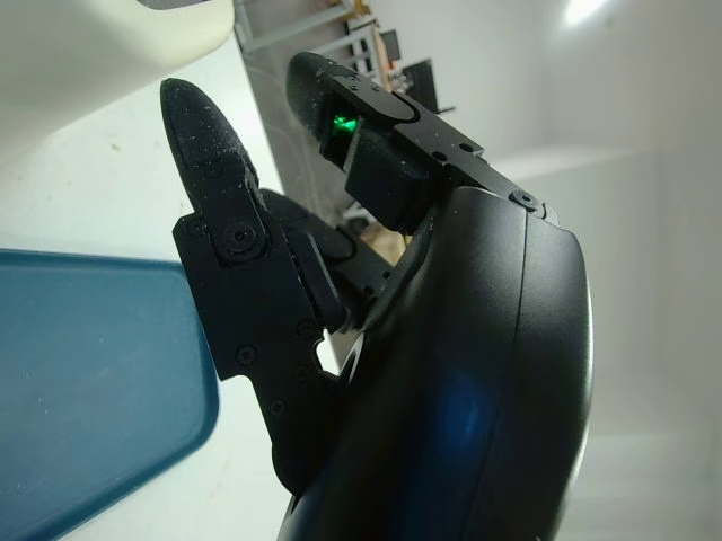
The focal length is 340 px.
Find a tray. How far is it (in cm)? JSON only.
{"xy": [79, 383], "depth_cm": 22.2}
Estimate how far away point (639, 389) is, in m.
2.818
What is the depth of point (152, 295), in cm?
29.4
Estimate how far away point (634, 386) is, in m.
2.841
